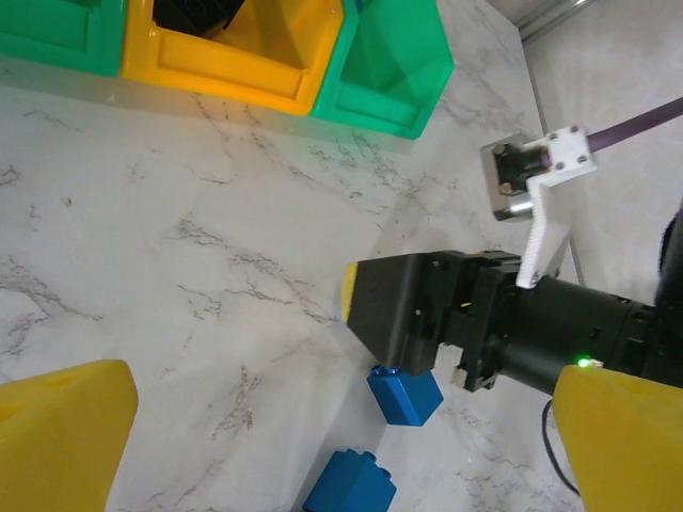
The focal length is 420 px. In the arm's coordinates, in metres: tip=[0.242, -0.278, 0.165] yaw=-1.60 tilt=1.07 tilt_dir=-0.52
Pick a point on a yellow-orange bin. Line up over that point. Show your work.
Yellow-orange bin: pixel (297, 40)
Spot straight below the gripper: (141, 395)
Gap right in the picture: about 0.046 m
Gap up in the picture: about 0.229 m
Picture right, in the arm's axes = (cos(yaw), sin(yaw)) = (cos(-1.60), sin(-1.60)) = (-0.029, -1.000)
Picture up, in the arm's axes = (-sin(yaw), cos(yaw)) = (1.000, -0.029)
Move = gap right * picture right + gap up * picture up = 0.046 * (-0.029, -1.000) + 0.229 * (1.000, -0.029) = (0.228, -0.053) m
New position = tip + move = (0.242, -0.278) + (0.228, -0.053) = (0.470, -0.331) m
Length of the move = sqrt(0.228^2 + (-0.053)^2) = 0.234 m
Lined up already (within 0.02 m)? 0.234 >= 0.02, so no
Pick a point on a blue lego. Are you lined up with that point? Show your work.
Blue lego: pixel (409, 399)
Spot straight below the gripper: (141, 395)
Gap right in the picture: about 0.160 m
Gap up in the picture: about 0.004 m
Picture right, in the arm's axes = (cos(yaw), sin(yaw)) = (cos(-1.60), sin(-1.60)) = (-0.029, -1.000)
Picture up, in the arm's axes = (-sin(yaw), cos(yaw)) = (1.000, -0.029)
Move = gap right * picture right + gap up * picture up = 0.160 * (-0.029, -1.000) + 0.004 * (1.000, -0.029) = (-0.001, -0.160) m
New position = tip + move = (0.242, -0.278) + (-0.001, -0.160) = (0.241, -0.438) m
Length of the move = sqrt((-0.001)^2 + (-0.160)^2) = 0.160 m
Lined up (within 0.02 m)? 0.160 >= 0.02, so no
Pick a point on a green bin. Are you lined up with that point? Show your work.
Green bin: pixel (390, 68)
Spot straight below the gripper: (141, 395)
Gap right in the picture: about 0.156 m
Gap up in the picture: about 0.287 m
Picture right, in the arm's axes = (cos(yaw), sin(yaw)) = (cos(-1.60), sin(-1.60)) = (-0.029, -1.000)
Picture up, in the arm's axes = (-sin(yaw), cos(yaw)) = (1.000, -0.029)
Move = gap right * picture right + gap up * picture up = 0.156 * (-0.029, -1.000) + 0.287 * (1.000, -0.029) = (0.282, -0.164) m
New position = tip + move = (0.242, -0.278) + (0.282, -0.164) = (0.524, -0.442) m
Length of the move = sqrt(0.282^2 + (-0.164)^2) = 0.326 m
Lined up (within 0.02 m)? 0.326 >= 0.02, so no
